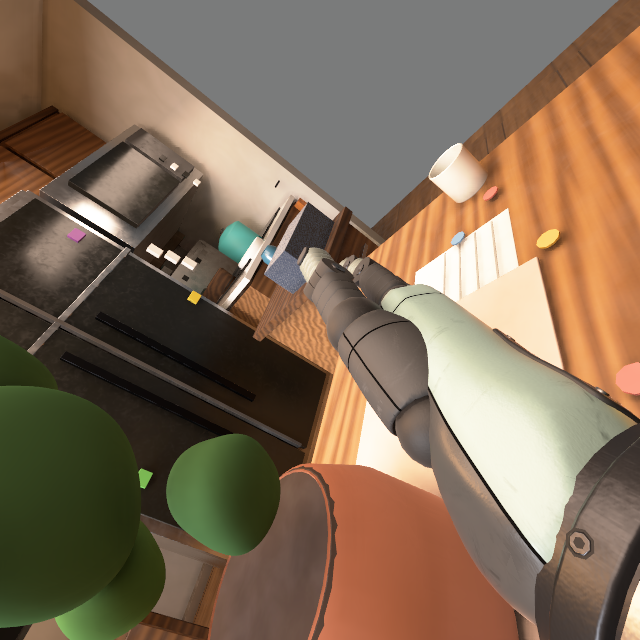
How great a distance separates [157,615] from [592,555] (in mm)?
2249

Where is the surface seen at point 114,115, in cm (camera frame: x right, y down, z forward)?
(-155.4, -154.7, 271.1)

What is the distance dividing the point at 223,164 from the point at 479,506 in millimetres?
3104

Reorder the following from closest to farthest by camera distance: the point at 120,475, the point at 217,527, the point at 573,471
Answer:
the point at 573,471
the point at 217,527
the point at 120,475

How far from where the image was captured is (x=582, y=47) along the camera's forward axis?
7.306 ft

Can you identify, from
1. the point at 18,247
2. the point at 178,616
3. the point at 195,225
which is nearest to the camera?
the point at 18,247

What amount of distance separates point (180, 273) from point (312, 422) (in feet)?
5.653

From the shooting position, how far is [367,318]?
11.8 cm

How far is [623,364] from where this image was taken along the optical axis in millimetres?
346

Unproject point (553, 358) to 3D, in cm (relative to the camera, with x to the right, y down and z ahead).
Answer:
(26.1, 4.3, 40.1)

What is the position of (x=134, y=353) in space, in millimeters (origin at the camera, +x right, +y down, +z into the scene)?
(-986, 178, 1906)

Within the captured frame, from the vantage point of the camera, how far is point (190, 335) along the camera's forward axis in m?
2.130

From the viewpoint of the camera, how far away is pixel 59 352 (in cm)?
171.4

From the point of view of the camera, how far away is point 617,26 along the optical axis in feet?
6.675

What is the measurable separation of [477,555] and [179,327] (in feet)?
7.259

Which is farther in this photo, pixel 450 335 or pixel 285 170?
pixel 285 170

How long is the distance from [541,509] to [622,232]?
504 mm

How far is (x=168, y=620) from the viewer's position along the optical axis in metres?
1.684

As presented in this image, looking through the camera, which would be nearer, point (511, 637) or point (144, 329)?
point (511, 637)

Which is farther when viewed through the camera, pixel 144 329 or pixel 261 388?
pixel 261 388

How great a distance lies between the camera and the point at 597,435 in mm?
67

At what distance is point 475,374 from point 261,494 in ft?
0.746

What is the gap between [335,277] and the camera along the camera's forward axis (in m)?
0.145
